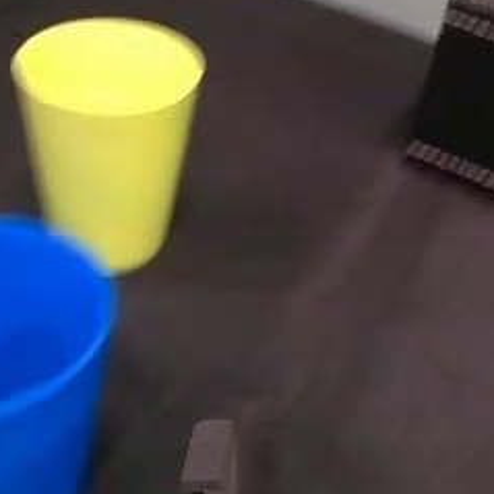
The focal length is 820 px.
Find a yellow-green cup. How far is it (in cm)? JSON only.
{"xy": [108, 85], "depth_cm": 32.1}
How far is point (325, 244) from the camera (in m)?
0.36
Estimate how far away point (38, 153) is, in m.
0.29
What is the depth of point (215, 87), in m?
0.45
